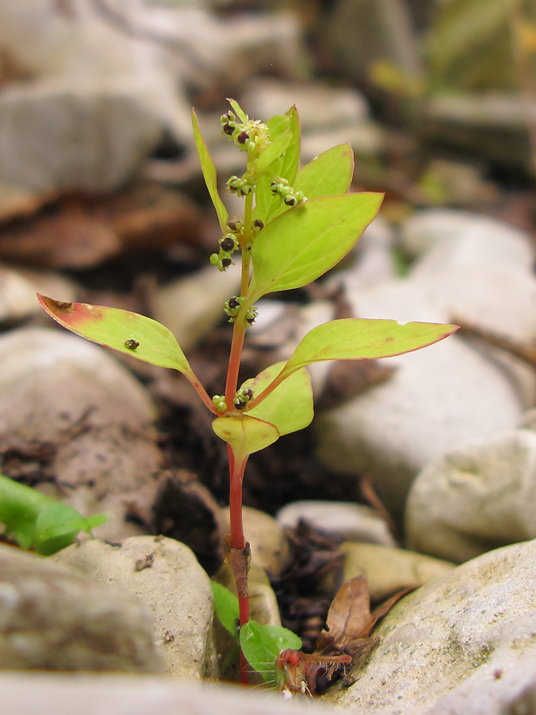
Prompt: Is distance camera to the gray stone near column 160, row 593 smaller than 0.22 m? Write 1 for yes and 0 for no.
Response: 1

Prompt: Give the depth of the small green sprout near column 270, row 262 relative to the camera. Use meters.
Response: ~0.084 m

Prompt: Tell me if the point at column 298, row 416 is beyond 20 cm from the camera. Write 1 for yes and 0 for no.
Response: 0

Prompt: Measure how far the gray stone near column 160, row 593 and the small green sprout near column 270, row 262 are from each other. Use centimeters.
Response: ~4.0 cm

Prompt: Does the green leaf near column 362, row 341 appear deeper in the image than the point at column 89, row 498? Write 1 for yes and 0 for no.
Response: 0

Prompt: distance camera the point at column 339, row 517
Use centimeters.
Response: ~12.9 cm

